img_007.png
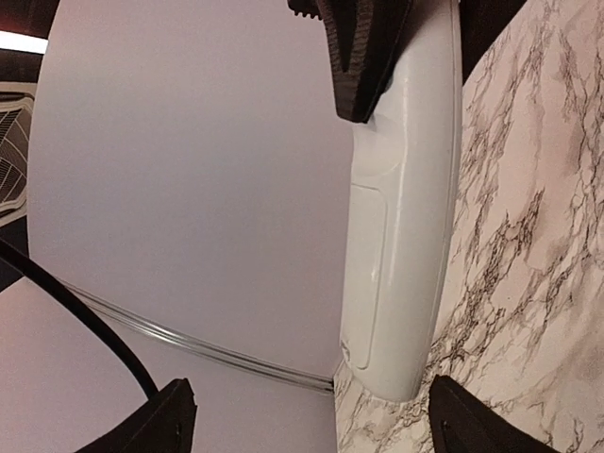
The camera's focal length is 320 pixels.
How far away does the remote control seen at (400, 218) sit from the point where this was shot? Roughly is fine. It's 8 centimeters away.
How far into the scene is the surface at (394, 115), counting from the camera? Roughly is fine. Its depth is about 8 centimeters.
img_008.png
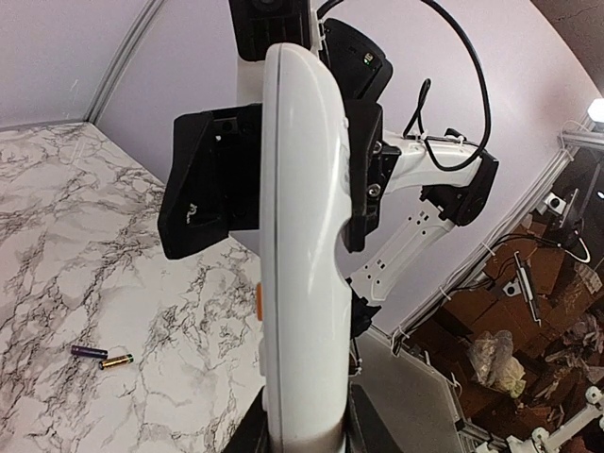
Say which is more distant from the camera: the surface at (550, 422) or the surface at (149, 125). The surface at (550, 422) is more distant.
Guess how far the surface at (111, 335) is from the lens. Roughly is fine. The camera is 32 centimeters from the surface at (111, 335).
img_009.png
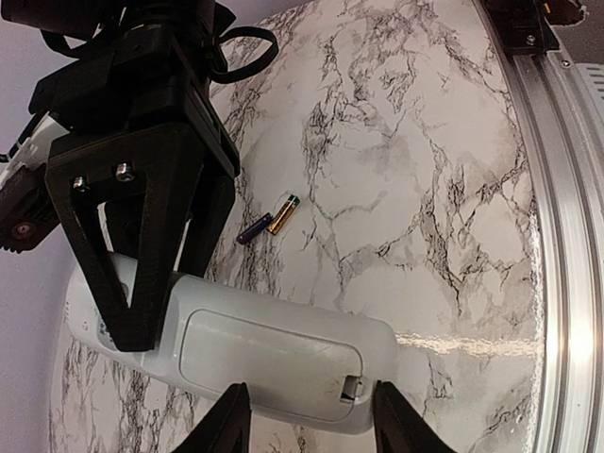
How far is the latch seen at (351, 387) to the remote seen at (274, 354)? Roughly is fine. About 3 centimeters apart.
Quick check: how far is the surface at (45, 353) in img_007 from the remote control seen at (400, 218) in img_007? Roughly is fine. Straight line: 82 centimeters.
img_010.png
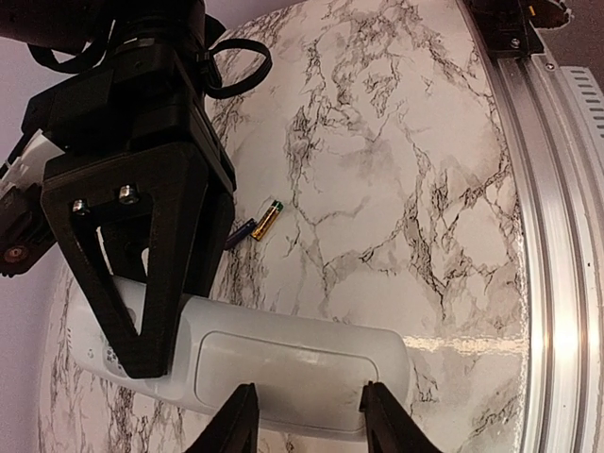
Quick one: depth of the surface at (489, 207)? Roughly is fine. Roughly 23 centimeters.
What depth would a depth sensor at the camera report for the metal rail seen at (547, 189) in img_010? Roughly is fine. Somewhere near 21 centimeters.
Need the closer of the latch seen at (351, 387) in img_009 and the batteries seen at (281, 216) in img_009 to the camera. Going with the latch.
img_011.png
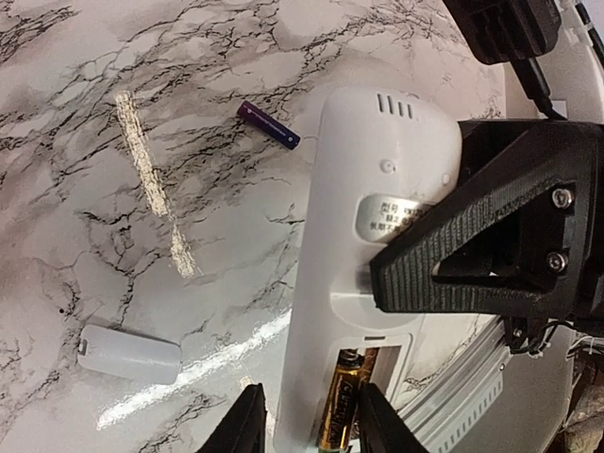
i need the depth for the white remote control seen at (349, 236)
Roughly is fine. It's 8 centimeters away.
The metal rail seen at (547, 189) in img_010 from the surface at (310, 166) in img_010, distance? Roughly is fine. I get 22 centimeters.
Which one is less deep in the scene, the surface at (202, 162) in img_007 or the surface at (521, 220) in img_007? The surface at (521, 220) in img_007 is the nearer one.
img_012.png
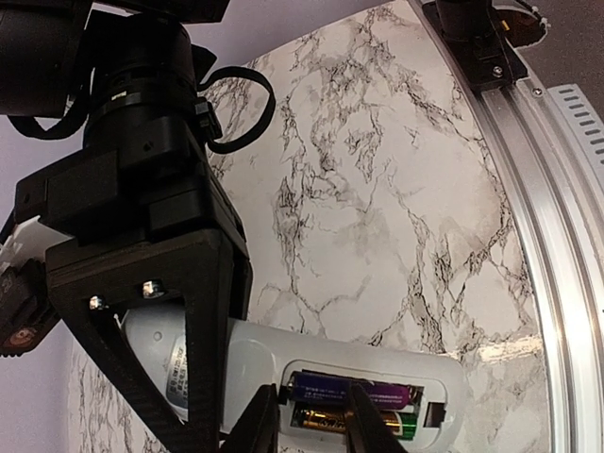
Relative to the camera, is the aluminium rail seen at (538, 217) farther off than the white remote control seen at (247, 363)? Yes.
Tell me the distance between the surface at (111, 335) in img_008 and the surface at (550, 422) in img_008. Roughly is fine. It's about 397 centimeters.
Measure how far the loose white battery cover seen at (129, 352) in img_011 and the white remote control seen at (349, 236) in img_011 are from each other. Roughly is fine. Roughly 15 centimeters in a straight line.
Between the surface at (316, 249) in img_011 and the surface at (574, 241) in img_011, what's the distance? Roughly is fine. roughly 8 centimeters
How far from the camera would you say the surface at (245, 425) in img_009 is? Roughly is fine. The camera is 9 centimeters from the surface at (245, 425) in img_009.
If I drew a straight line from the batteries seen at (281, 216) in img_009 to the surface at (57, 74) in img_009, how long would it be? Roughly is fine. Looks like 24 centimeters.
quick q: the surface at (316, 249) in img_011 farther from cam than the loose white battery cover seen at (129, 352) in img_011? No.
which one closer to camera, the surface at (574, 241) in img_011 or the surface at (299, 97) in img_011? the surface at (574, 241) in img_011
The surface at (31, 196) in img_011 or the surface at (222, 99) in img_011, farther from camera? I'd go with the surface at (222, 99) in img_011.
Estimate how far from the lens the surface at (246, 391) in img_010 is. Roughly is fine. Estimated at 9 centimeters.
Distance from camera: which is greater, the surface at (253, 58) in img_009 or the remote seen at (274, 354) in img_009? Looks like the surface at (253, 58) in img_009.
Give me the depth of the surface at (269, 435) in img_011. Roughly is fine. Roughly 20 centimeters.
